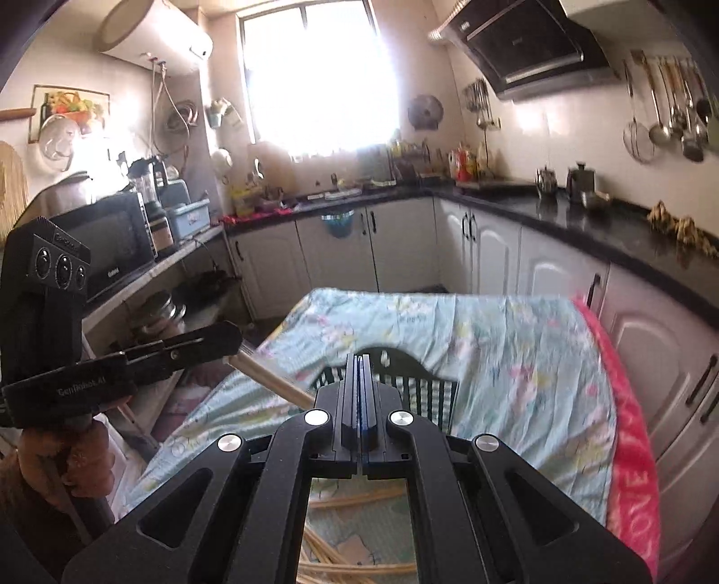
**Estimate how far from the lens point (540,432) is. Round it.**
30 centimetres, roughly.

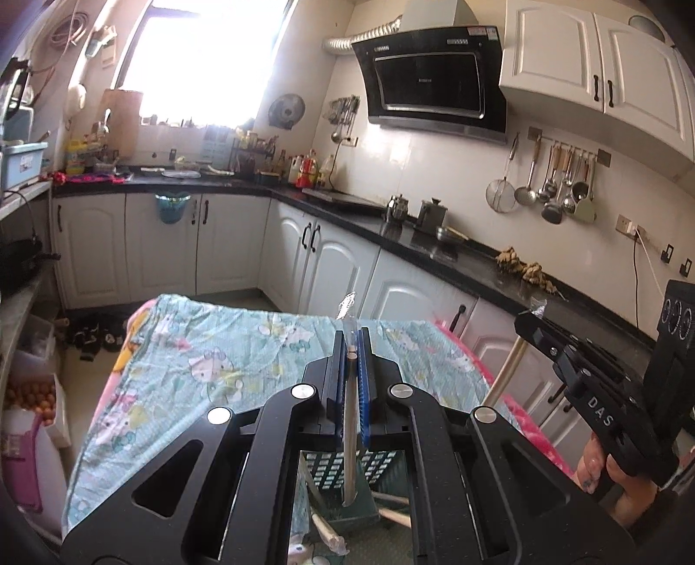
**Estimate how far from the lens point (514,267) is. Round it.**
93 centimetres, roughly.

